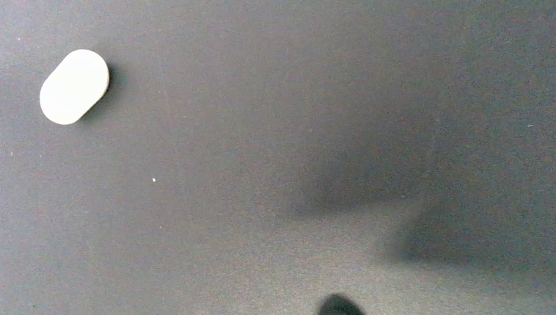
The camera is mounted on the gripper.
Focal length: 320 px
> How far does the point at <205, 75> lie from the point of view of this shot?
19.4 cm.
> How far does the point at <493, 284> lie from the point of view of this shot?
11.9 cm.
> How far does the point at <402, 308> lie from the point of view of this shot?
13.2 cm.
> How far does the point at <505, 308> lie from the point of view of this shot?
11.7 cm.
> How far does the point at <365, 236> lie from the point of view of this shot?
14.2 cm.
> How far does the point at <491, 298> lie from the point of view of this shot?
11.9 cm.
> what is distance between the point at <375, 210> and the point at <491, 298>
5.2 cm.
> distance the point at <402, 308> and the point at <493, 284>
3.5 cm.
